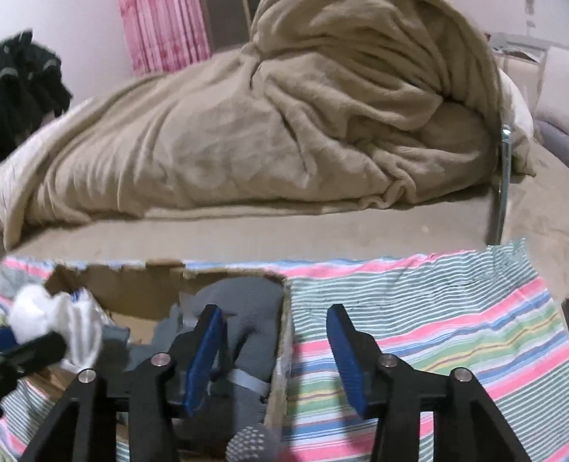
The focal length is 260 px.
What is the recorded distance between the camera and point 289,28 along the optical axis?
308mm

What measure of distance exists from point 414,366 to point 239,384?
13.1cm

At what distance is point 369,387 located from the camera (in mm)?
66

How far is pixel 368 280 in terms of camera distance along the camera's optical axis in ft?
0.763

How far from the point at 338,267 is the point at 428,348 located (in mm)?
116

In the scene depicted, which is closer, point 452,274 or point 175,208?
point 452,274

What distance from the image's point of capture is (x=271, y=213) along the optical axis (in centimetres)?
37.8

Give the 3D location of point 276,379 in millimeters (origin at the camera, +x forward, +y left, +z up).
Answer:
(109, 3, -70)

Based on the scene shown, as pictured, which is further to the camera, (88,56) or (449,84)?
(88,56)

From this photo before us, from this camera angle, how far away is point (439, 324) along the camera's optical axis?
7.37 inches

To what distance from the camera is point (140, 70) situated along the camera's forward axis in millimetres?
2156

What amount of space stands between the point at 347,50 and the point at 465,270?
0.316 metres

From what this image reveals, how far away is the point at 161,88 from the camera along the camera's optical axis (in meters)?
0.498

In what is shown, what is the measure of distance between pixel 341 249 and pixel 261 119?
0.678 ft

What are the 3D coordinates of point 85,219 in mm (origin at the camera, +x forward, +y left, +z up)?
(427, 413, 28)

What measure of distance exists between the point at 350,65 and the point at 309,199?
0.673ft

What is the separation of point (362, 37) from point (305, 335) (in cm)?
36.5

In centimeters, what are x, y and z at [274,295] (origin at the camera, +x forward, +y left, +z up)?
(15.2, 0.6, -3.8)

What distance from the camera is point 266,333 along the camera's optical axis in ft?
0.436

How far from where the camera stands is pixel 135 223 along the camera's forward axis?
41.1 cm

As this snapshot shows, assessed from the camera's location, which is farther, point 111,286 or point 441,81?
point 441,81

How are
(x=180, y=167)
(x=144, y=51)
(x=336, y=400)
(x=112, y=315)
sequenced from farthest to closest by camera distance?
(x=144, y=51), (x=180, y=167), (x=112, y=315), (x=336, y=400)

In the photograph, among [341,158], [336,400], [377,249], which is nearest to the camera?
[336,400]
